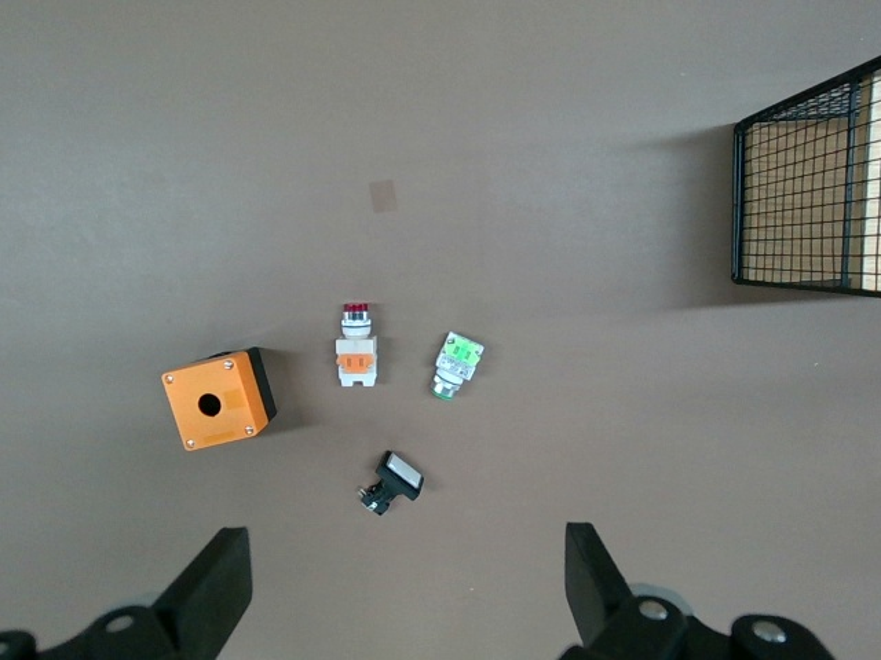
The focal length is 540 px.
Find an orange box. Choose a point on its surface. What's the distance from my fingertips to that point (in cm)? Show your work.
Where the fingertips would meet: pixel (411, 537), depth ≈ 16.4 cm
Orange box: pixel (218, 395), depth ≈ 49.1 cm
Ahead = object depth - fingertip depth = 49.1 - 16.4 = 32.7 cm
Right of the fingertips ≈ -19.9 cm
Down from the fingertips ≈ -0.7 cm
Straight-line distance = √(ahead² + right² + down²) = √(32.7² + (-19.9)² + (-0.7)²) = 38.3 cm
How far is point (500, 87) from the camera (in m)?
0.51
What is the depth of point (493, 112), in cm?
51.4
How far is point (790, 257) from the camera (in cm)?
49.0
